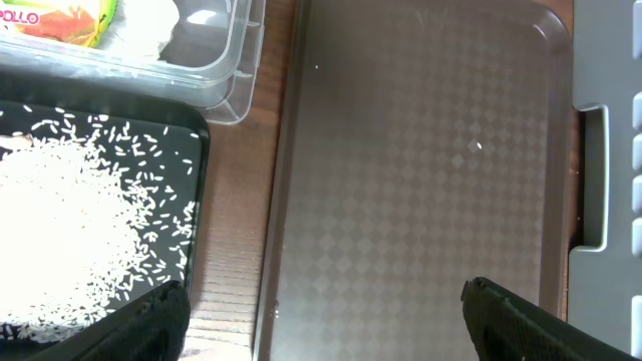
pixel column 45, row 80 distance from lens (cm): 21.8
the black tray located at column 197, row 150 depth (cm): 26.1
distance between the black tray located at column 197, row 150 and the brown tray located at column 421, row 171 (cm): 20.1
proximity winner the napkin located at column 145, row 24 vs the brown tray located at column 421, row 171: napkin
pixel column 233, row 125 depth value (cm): 27.0
